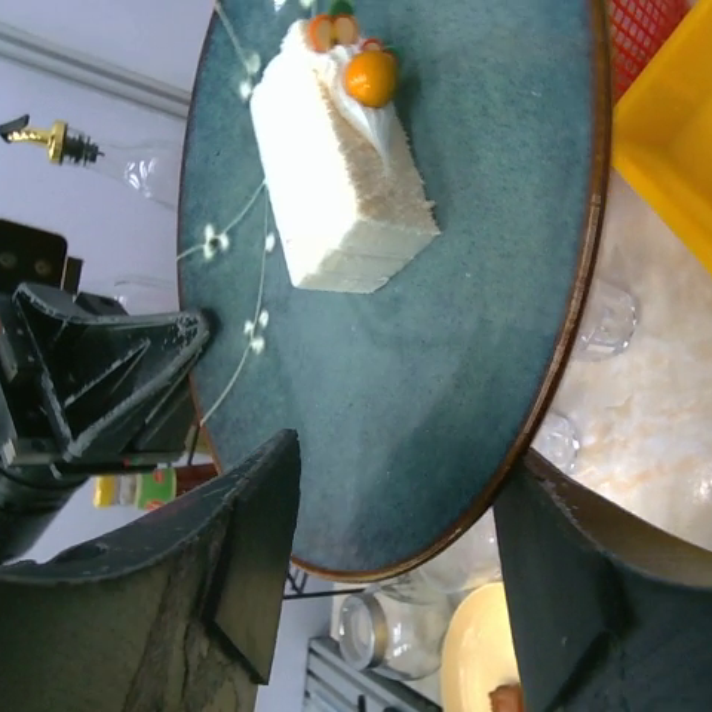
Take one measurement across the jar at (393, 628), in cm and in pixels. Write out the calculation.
Actual size ≈ 8.5 cm
Edge pixels: (385, 676), (400, 591)
Size in pixels = √((400 - 385)² + (676 - 591)²) = 86 px
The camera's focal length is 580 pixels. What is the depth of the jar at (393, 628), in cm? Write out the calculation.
Distance from the camera = focal length · actual size / size in pixels = 580 · 8.5 / 86 = 57.3 cm
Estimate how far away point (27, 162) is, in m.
0.689
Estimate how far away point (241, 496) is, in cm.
9.7
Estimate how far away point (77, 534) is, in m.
0.688
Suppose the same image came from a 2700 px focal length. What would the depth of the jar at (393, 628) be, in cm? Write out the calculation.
Distance from the camera = focal length · actual size / size in pixels = 2700 · 8.5 / 86 = 266.9 cm
